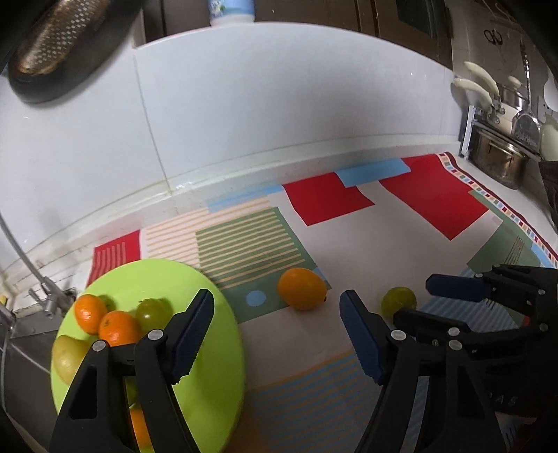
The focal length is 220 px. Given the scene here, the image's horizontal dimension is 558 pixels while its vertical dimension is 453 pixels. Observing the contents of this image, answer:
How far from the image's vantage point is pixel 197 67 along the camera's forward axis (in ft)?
0.582

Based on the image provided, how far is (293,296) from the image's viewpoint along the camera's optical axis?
15.4 cm

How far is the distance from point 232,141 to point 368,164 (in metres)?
0.225

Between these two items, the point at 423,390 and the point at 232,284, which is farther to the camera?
the point at 232,284

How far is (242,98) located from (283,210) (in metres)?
0.153

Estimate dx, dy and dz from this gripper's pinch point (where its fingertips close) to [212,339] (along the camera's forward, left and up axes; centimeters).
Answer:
(0.8, 4.6, -4.0)

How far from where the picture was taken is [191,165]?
25.4cm

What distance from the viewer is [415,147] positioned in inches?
13.68

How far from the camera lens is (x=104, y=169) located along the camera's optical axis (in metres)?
0.203

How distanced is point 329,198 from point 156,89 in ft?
0.859

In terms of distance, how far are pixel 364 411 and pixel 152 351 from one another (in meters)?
0.133

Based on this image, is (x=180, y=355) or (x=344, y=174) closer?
(x=180, y=355)

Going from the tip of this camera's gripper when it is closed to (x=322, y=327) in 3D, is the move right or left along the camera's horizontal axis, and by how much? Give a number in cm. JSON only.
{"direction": "right", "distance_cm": 3.6}

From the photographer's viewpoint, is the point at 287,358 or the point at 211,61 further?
the point at 211,61

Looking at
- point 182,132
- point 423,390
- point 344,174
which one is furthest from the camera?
point 344,174

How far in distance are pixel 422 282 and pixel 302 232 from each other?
0.460ft

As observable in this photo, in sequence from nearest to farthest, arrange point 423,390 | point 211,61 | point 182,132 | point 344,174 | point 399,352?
point 399,352 < point 423,390 < point 211,61 < point 182,132 < point 344,174

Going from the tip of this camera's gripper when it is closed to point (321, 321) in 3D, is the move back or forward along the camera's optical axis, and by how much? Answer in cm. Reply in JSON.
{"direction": "forward", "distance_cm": 2.7}

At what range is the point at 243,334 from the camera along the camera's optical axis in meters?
0.154

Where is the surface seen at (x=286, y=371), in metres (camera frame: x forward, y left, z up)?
(0.129, -0.007, -0.095)

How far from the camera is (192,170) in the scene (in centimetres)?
25.8

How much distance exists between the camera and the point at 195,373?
0.403ft

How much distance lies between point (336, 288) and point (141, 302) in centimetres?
16.8

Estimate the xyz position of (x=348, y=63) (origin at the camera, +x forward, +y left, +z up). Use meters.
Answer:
(0.226, -0.106, 0.256)

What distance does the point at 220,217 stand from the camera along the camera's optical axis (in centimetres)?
26.3

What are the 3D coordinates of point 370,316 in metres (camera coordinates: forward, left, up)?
(0.087, -0.043, -0.036)

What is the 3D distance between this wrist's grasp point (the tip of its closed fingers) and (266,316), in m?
0.046
